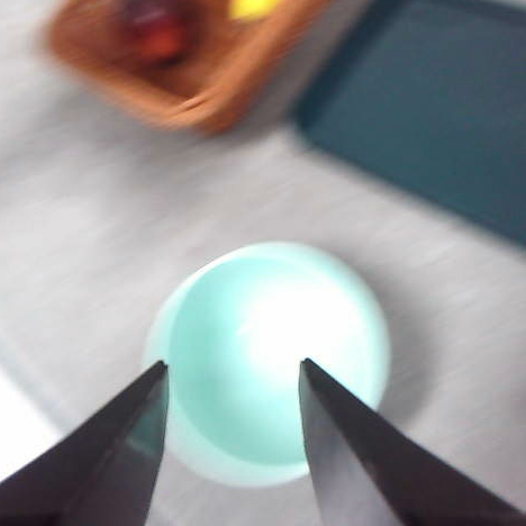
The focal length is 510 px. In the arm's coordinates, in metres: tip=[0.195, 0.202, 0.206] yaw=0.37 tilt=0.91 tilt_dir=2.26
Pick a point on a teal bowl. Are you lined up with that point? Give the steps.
Teal bowl: at (269, 359)
Going straight down, the gripper lands at: (356, 454)
Offset right in the image ≈ -0.046 m
Offset up in the image ≈ 0.055 m
Image right, in the arm's axes = (cos(yaw), sin(yaw)) = (cos(0.37), sin(0.37)) = (0.932, 0.362)
Image up, in the arm's axes = (-sin(yaw), cos(yaw)) = (-0.362, 0.932)
Move = offset right × image right + offset up × image up = -0.046 × (0.932, 0.362) + 0.055 × (-0.362, 0.932) = (-0.063, 0.035) m
Target = tip + move = (0.195, 0.202) + (-0.063, 0.035) = (0.132, 0.237) m
Length of the move = √((-0.063)² + 0.035²) = 0.072 m
Lined up (within 0.02 m)? 0.072 ≥ 0.02, so no
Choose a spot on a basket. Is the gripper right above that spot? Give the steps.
Basket: at (188, 44)
Going straight down, the gripper lands at: (356, 454)
Offset right in the image ≈ -0.096 m
Offset up in the image ≈ 0.311 m
Image right, in the arm's axes = (cos(yaw), sin(yaw)) = (cos(0.37), sin(0.37)) = (0.932, 0.362)
Image up, in the arm's axes = (-sin(yaw), cos(yaw)) = (-0.362, 0.932)
Move = offset right × image right + offset up × image up = -0.096 × (0.932, 0.362) + 0.311 × (-0.362, 0.932) = (-0.202, 0.255) m
Target = tip + move = (0.195, 0.202) + (-0.202, 0.255) = (-0.007, 0.457) m
Length of the move = √((-0.202)² + 0.255²) = 0.325 m
Lined up (within 0.02 m)? 0.325 ≥ 0.02, so no
